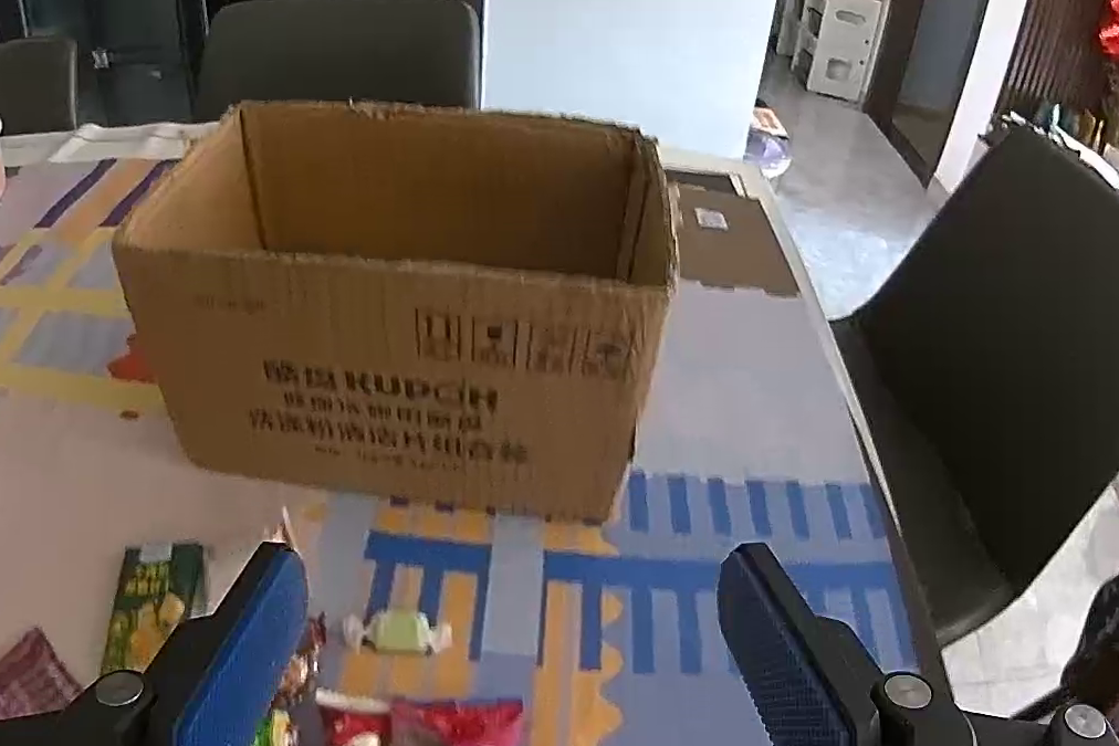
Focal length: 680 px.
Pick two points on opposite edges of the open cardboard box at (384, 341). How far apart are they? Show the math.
Real size ≈ 20.9 cm
Opposite edges: (365, 494), (414, 105)
Size in pixels = √((414 - 365)² + (494 - 105)²) = 392 px
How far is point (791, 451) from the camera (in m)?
0.386
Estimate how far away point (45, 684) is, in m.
0.241
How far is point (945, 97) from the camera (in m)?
2.577
